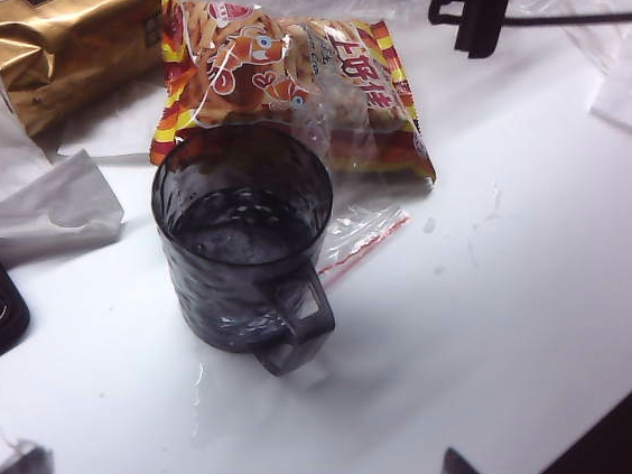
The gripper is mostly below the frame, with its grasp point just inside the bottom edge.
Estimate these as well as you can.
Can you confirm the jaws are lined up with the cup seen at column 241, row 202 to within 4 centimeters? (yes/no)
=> yes
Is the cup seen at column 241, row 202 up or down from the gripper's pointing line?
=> down
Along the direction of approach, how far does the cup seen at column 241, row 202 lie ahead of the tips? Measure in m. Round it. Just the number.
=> 0.19
